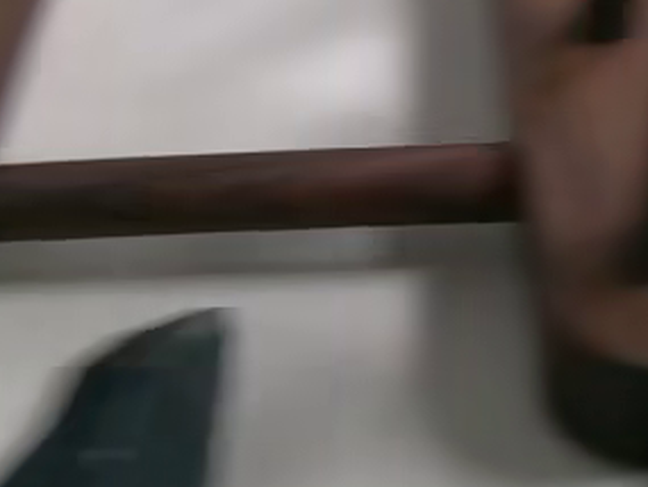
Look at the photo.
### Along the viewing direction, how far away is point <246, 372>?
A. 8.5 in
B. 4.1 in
B

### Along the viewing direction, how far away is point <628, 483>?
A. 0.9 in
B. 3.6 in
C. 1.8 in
B

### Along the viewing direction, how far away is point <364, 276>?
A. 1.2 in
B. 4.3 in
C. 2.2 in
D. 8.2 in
B

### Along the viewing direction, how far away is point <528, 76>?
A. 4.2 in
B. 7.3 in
A

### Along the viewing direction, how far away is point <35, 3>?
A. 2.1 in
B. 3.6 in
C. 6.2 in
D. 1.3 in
C

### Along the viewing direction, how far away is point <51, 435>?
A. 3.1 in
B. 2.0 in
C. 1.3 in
A

